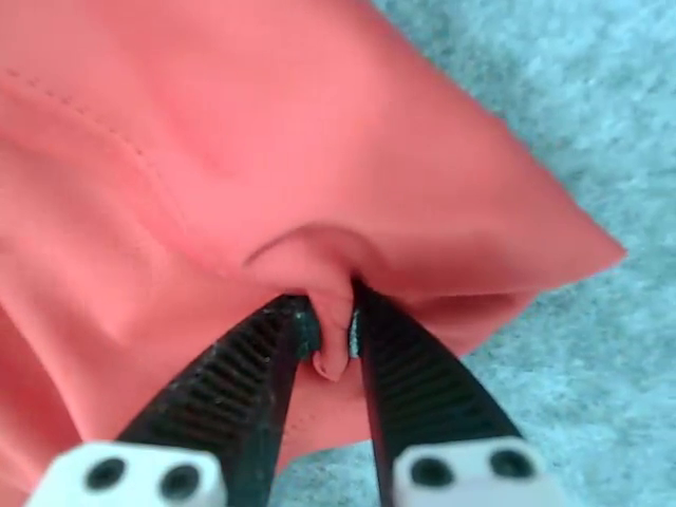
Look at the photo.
Query: What depth would a depth sensor at the camera report for pixel x=195, y=274? (in inches) A rough figure will do. Just the number.
Result: 5
Query: What depth would a depth sensor at the camera report for pixel x=216, y=451? (in inches) A rough figure will do. Just the number.
Result: 3
Query: What depth would a depth sensor at the camera report for pixel x=472, y=177? (in inches) A rough figure will do. Just the number.
Result: 4
Query: What depth would a depth sensor at the camera report for pixel x=213, y=409? (in inches) A rough figure will do. Just the number.
Result: 4
Query: What depth would a depth sensor at the camera report for pixel x=170, y=222? (in inches) A rough figure will do. Just the number.
Result: 4
Query: What depth would a depth sensor at the camera report for pixel x=260, y=374? (in inches) A rough figure will do. Just the number.
Result: 4
Query: please estimate depth for pixel x=410, y=49
(in inches) A rough figure will do. Just the number.
Result: 3
Query: Could you work out the distance between pixel x=195, y=274 and pixel x=410, y=49? (in inches) A rough figure will do. Just the number.
Result: 3
